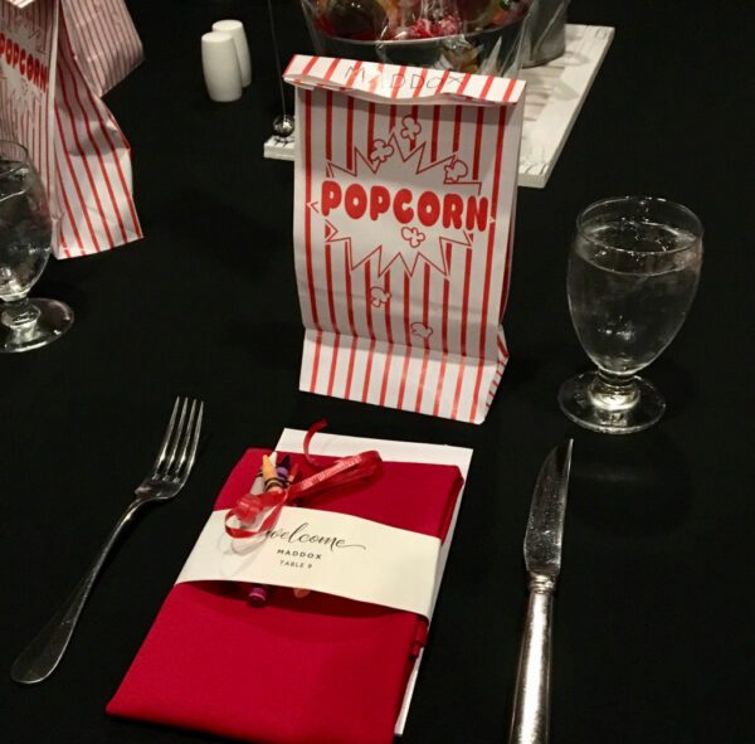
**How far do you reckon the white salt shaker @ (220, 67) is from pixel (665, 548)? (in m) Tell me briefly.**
Approximately 0.663 m.

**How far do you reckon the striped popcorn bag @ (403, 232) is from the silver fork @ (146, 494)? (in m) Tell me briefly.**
Approximately 0.208 m.

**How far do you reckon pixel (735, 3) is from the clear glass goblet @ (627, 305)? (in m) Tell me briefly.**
Approximately 0.733 m.

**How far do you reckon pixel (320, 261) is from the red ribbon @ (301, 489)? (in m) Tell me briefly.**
Approximately 0.157 m.

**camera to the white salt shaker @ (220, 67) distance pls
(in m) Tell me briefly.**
Roughly 1.288 m.

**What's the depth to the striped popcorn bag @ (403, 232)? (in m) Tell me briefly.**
Close to 0.874 m.

